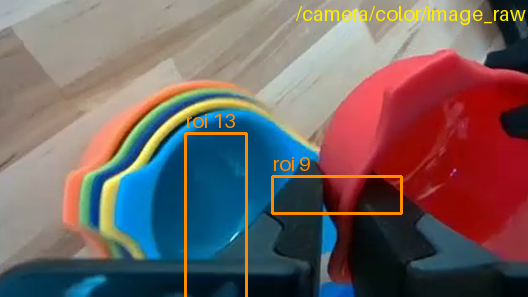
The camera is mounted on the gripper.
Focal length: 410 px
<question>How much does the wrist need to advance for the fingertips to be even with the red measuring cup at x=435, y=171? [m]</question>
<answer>0.016</answer>
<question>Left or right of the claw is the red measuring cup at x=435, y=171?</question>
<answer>right</answer>
